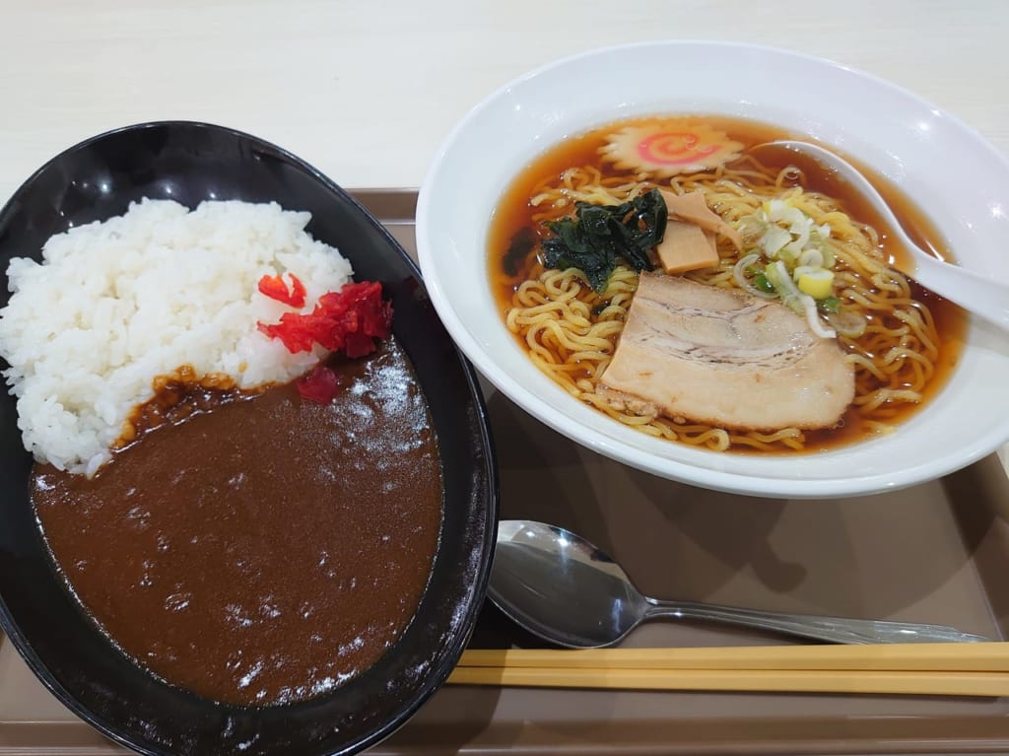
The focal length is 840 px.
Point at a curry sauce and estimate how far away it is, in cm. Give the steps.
Position in the image: (258, 536)
Edges: (77, 596), (439, 472)
Apparent size = √((439 − 77)² + (596 − 472)²) = 383 px
Real size ≈ 13.9 cm
Distance from the camera = focal length × real size / apparent size = 840 × 13.9 / 383 = 30.5 cm
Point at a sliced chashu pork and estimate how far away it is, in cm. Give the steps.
Position in the image: (725, 360)
Edges: (621, 337), (852, 387)
Apparent size = √((852 − 621)² + (387 − 337)²) = 236 px
Real size ≈ 8.3 cm
Distance from the camera = focal length × real size / apparent size = 840 × 8.3 / 236 = 29.5 cm
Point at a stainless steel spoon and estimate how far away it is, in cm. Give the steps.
Position in the image: (614, 604)
Edges: (493, 577), (980, 637)
Apparent size = √((980 − 493)² + (637 − 577)²) = 491 px
Real size ≈ 17.2 cm
Distance from the camera = focal length × real size / apparent size = 840 × 17.2 / 491 = 29.4 cm
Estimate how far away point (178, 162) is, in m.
0.40
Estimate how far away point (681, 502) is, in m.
0.32
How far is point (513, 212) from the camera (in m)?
0.35
